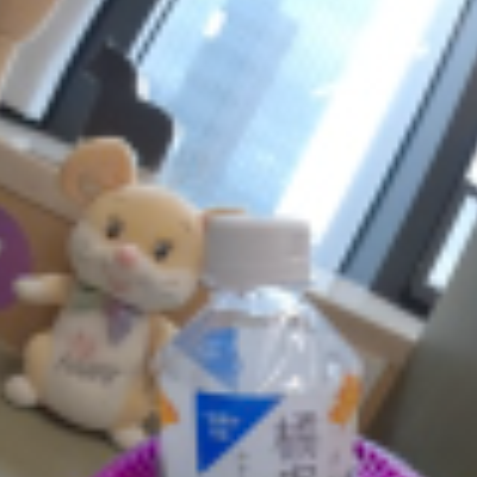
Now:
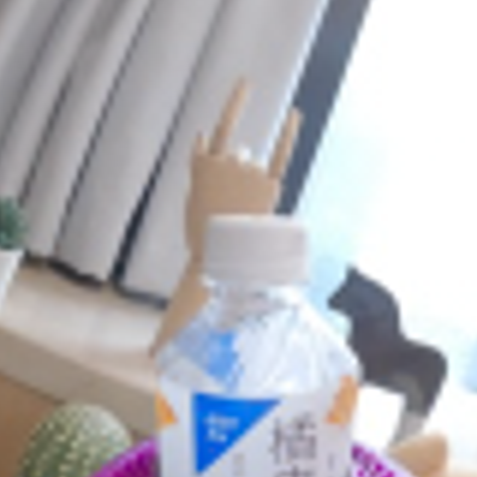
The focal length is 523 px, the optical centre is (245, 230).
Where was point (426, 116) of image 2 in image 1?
out of view
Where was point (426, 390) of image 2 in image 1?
[150, 149]
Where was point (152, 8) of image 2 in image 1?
out of view
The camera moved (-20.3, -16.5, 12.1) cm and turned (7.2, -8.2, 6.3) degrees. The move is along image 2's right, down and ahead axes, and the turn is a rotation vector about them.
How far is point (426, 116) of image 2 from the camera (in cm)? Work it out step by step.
In image 1: out of view, so can't triangulate
Depth ≈ 104.8 cm
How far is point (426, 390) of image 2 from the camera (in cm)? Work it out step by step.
In image 1: (150, 149)
Lens distortion: too large to triangulate
Depth ≈ 47.0 cm
